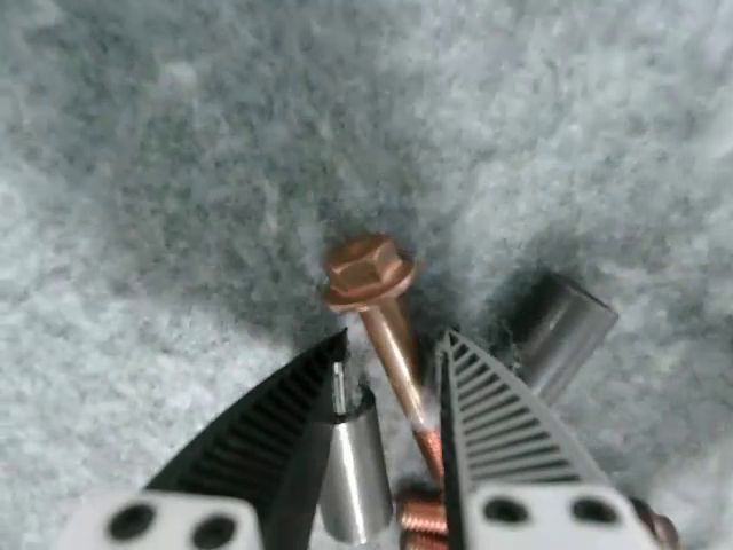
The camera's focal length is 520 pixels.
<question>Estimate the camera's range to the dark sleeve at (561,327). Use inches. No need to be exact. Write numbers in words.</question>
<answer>Four inches</answer>
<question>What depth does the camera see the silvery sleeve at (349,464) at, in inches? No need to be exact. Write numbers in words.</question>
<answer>Four inches</answer>
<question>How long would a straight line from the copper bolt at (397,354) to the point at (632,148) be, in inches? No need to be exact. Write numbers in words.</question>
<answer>Three inches</answer>
